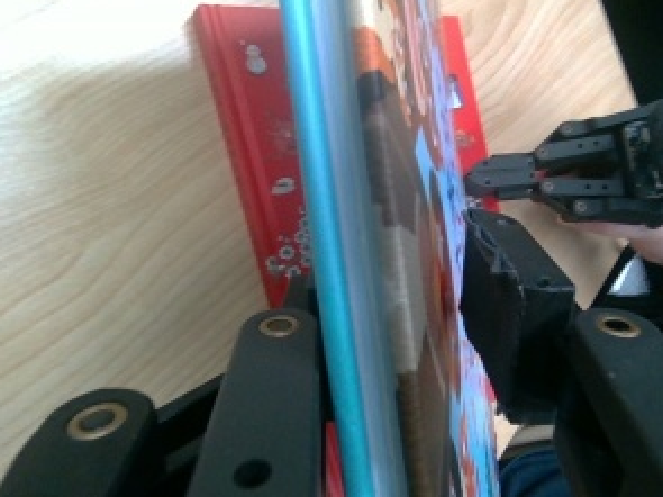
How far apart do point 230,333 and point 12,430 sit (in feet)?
0.28

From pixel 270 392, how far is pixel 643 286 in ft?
1.68

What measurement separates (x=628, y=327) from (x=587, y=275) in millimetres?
374

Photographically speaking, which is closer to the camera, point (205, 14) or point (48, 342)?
point (48, 342)

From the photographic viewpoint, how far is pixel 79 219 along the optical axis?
0.20 m

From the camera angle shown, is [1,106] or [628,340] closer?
[628,340]

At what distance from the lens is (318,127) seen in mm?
61

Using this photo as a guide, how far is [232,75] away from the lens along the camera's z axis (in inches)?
8.67

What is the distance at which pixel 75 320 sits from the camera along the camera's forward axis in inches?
7.55

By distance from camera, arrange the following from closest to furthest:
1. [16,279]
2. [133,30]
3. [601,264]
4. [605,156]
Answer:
[16,279] → [133,30] → [605,156] → [601,264]

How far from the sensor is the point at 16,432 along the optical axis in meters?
0.18

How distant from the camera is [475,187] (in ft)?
0.93

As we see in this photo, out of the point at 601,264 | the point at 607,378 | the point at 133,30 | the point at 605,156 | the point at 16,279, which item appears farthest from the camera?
the point at 601,264

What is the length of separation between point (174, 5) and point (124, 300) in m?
0.13

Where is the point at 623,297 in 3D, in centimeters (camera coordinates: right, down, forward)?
(28.6, 4.9, 45.5)

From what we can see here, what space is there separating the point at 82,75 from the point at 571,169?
0.897 ft

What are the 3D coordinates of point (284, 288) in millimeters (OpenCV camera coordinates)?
(-21, 19, 230)

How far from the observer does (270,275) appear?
0.745ft

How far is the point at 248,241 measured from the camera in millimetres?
232

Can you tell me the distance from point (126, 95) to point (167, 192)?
0.04 m

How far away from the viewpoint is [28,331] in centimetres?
18.4

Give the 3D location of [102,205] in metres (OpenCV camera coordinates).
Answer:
(-0.090, -0.017, 0.199)

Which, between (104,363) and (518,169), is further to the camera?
(518,169)
